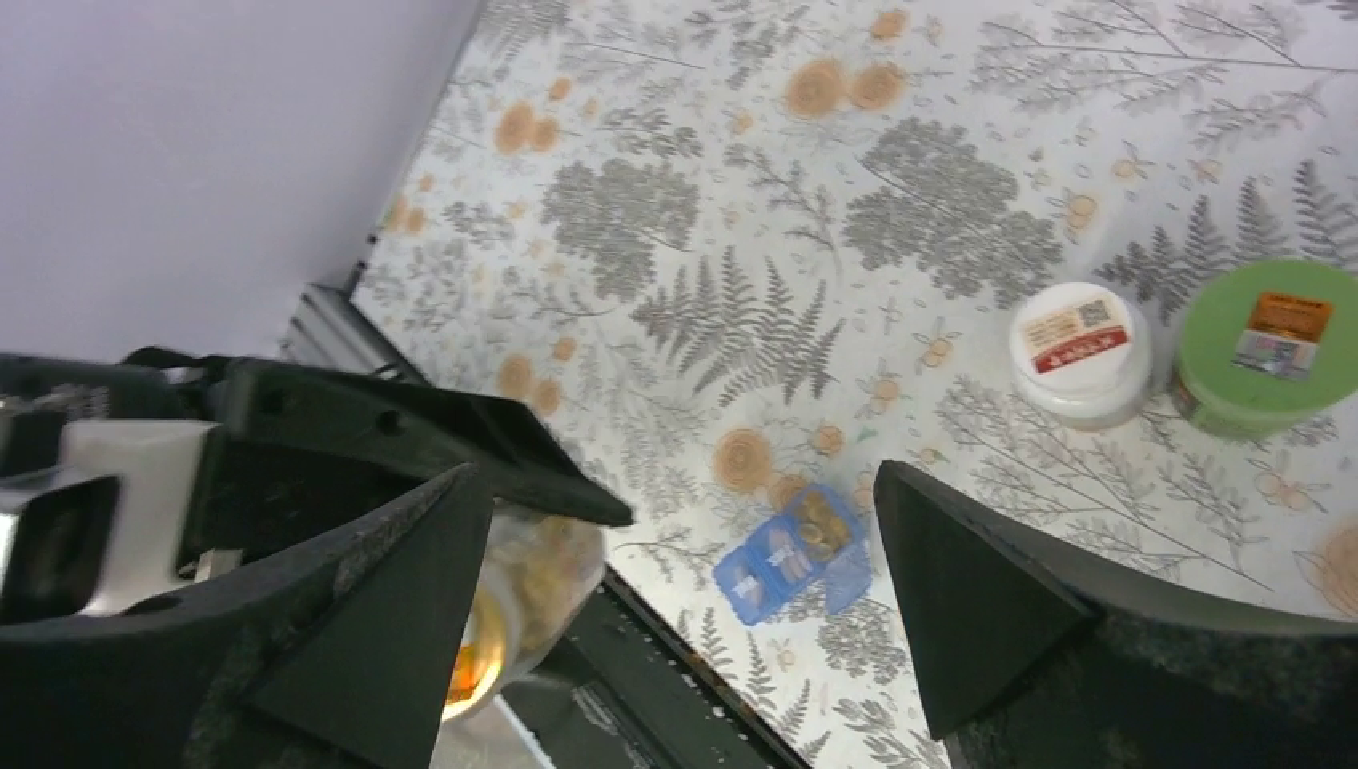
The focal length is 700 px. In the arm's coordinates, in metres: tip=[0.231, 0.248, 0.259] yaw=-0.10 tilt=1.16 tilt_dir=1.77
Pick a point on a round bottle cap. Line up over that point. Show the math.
Round bottle cap: at (1072, 329)
Where the gripper would land: (962, 506)
Error right in the image ≈ 0.067 m
Error up in the image ≈ 0.057 m
Image right, in the arm's axes = (cos(yaw), sin(yaw)) = (cos(-0.10), sin(-0.10)) = (0.995, -0.100)
Image up, in the arm's axes = (-sin(yaw), cos(yaw)) = (0.100, 0.995)
Move = error right × image right + error up × image up = 0.067 × (0.995, -0.100) + 0.057 × (0.100, 0.995) = (0.072, 0.050) m
Target = tip + move = (0.231, 0.248) + (0.072, 0.050) = (0.303, 0.298) m
Length of the move = √(0.072² + 0.050²) = 0.088 m
Lined up to begin with (within 0.02 m)? 0.088 ≥ 0.02, so no
